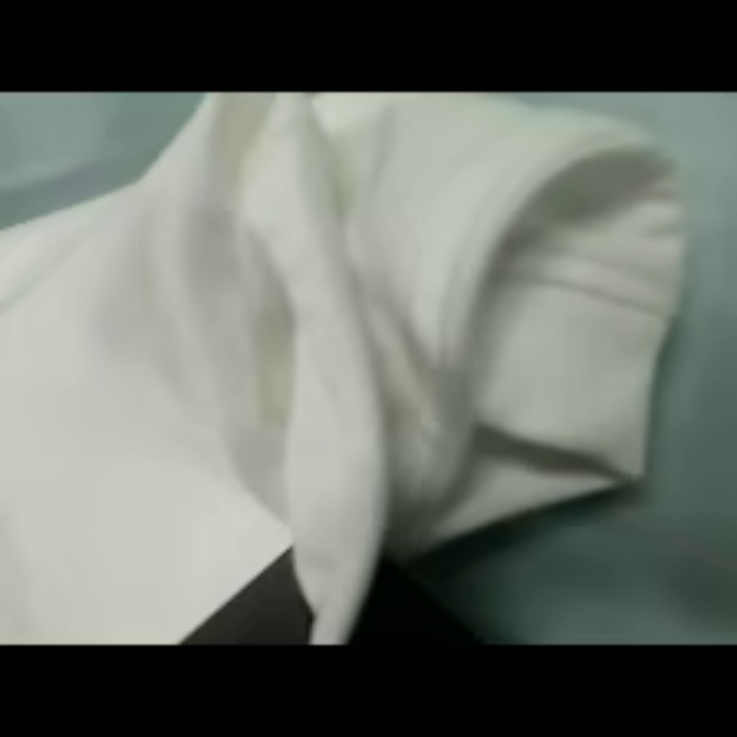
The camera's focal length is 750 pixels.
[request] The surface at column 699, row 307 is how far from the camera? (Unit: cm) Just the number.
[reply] 11.5
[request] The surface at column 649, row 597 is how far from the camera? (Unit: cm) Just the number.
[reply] 13.2
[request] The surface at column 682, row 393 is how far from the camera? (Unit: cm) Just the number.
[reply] 12.0
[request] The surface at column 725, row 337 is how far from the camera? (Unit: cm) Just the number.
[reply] 11.4
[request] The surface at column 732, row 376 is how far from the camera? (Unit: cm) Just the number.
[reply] 11.6
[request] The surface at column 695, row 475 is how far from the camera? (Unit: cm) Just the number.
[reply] 12.3
